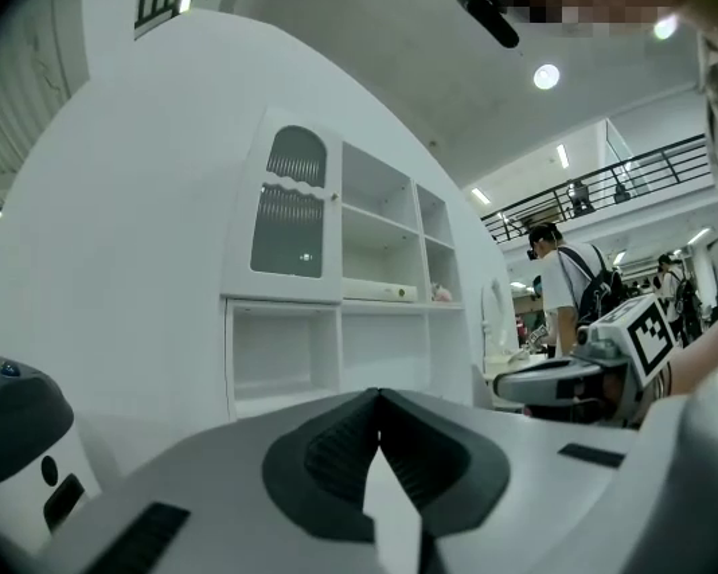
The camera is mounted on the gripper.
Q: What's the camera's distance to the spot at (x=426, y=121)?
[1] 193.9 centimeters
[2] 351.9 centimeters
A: 2
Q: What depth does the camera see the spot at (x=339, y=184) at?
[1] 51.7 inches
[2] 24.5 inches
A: 2
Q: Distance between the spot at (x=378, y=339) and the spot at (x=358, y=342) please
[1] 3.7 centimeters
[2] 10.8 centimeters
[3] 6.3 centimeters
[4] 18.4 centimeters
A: 2
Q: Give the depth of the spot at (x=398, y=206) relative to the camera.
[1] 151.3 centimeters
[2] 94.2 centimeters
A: 2
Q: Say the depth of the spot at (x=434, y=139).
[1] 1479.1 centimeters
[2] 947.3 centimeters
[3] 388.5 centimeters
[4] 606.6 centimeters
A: 3
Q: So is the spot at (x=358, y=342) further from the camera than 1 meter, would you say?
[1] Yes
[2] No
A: 2
